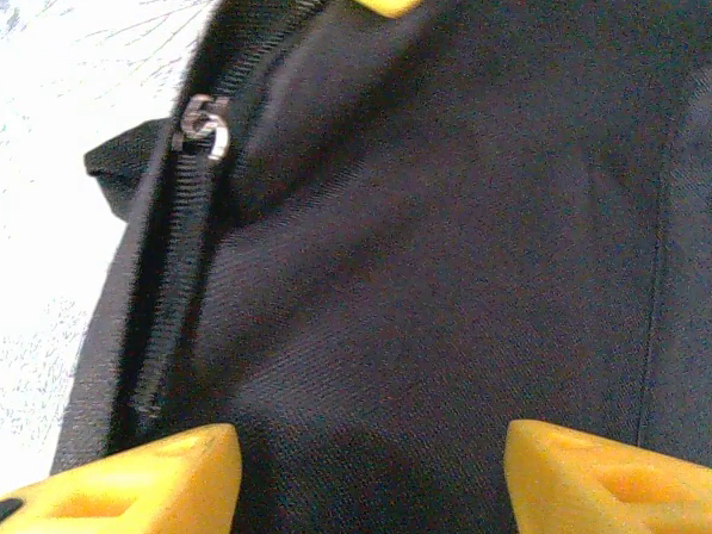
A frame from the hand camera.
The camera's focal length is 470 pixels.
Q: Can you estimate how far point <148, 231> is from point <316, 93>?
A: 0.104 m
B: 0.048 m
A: B
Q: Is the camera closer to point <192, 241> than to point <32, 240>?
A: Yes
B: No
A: A
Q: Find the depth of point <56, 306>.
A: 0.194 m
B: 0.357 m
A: A
